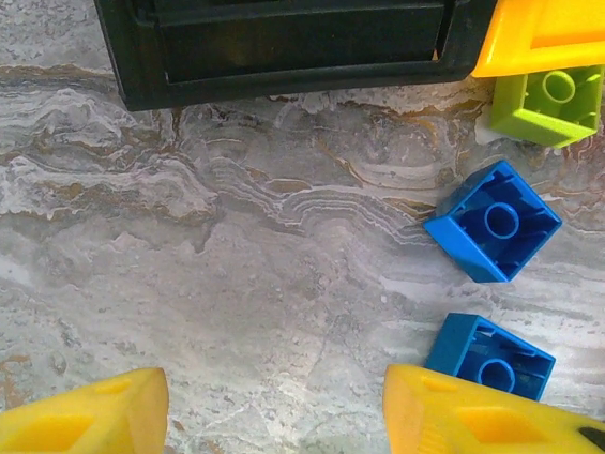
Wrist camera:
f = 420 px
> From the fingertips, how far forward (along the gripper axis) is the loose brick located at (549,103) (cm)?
9.6 centimeters
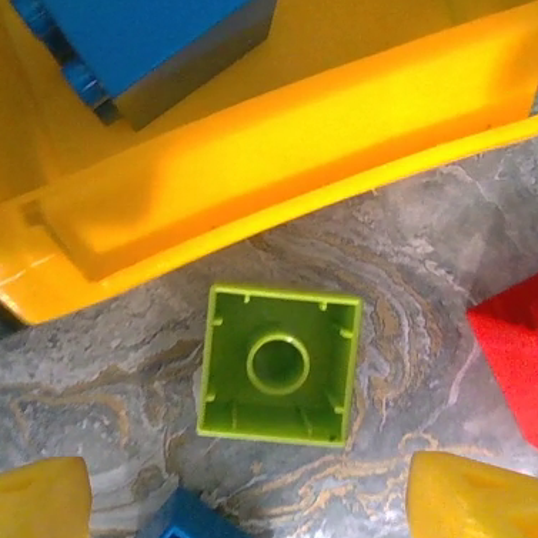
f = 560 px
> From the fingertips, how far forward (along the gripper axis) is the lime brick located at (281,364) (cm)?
3.6 centimeters
